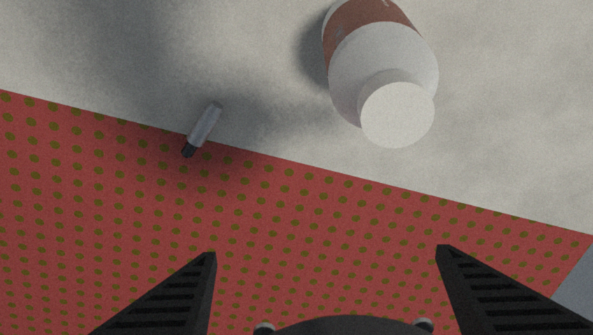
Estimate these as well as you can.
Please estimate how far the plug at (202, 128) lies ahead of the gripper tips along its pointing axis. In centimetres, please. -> About 16.4cm
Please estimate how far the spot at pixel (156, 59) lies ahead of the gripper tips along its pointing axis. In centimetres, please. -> About 17.5cm
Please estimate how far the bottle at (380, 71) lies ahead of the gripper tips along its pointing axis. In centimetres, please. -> About 7.0cm
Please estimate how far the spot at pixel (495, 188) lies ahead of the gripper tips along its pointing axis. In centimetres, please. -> About 17.7cm
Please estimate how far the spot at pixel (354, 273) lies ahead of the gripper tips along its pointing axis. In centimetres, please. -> About 18.4cm
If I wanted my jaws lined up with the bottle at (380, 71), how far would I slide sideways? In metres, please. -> Right by 0.027m
